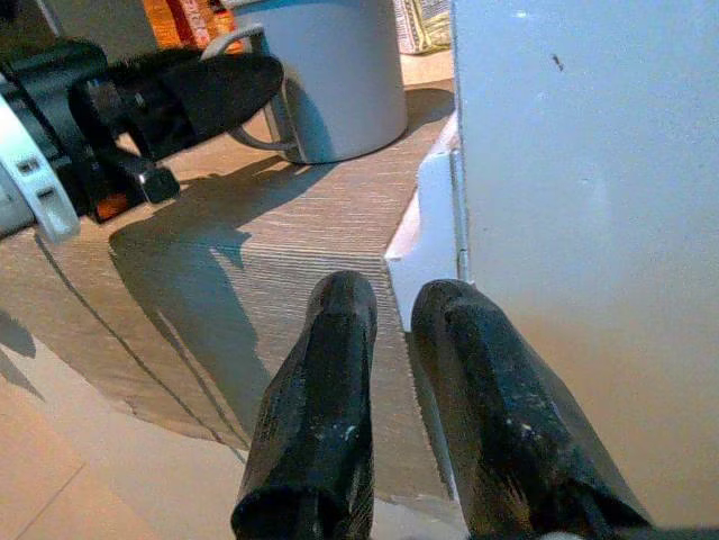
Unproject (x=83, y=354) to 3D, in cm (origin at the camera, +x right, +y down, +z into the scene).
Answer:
(-20.0, 6.5, 32.8)

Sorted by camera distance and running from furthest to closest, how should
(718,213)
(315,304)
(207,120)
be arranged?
(207,120) > (718,213) > (315,304)

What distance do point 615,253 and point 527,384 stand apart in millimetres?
79

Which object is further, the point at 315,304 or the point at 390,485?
the point at 390,485

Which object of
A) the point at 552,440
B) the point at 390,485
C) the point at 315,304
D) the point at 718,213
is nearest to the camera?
the point at 552,440

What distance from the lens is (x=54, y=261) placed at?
24.8cm

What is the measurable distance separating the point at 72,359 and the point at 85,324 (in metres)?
0.082

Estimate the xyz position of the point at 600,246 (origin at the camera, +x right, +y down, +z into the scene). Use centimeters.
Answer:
(6.6, -0.5, 12.5)

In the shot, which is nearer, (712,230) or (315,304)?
(315,304)

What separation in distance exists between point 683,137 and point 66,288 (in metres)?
0.295

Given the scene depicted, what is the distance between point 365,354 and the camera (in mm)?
71

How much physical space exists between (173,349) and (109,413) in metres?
0.209

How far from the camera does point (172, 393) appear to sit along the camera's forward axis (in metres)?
0.299

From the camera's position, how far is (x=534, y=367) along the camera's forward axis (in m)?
0.067

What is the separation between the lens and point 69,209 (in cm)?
15.5

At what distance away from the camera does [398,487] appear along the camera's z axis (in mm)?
246

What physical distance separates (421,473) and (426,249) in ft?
0.438

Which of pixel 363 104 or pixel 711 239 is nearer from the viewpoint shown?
pixel 711 239

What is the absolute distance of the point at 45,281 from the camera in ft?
0.889

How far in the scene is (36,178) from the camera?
5.74 inches

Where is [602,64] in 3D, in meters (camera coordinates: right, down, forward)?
(0.054, -0.044, 0.100)

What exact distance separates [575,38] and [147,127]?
13.4 centimetres

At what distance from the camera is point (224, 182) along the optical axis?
23.3 cm
